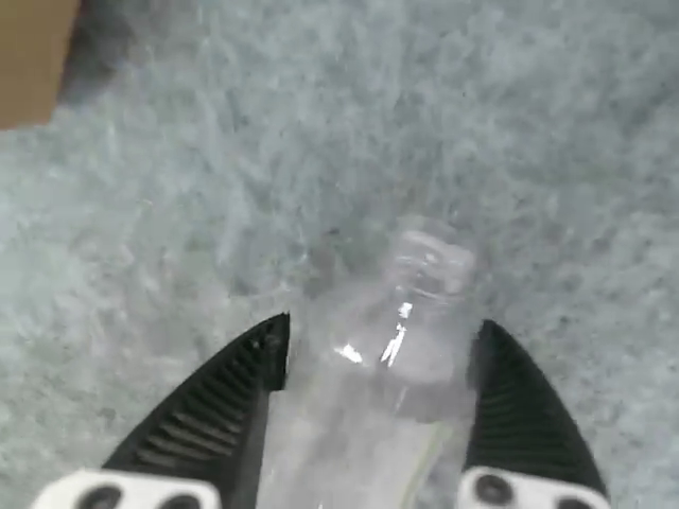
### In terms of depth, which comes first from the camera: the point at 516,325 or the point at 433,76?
point at 433,76

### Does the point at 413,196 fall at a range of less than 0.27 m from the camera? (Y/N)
Y

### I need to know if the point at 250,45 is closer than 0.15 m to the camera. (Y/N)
Y

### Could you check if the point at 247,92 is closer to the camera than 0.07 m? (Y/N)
N

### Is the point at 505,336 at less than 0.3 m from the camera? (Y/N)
Y

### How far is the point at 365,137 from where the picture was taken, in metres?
0.117

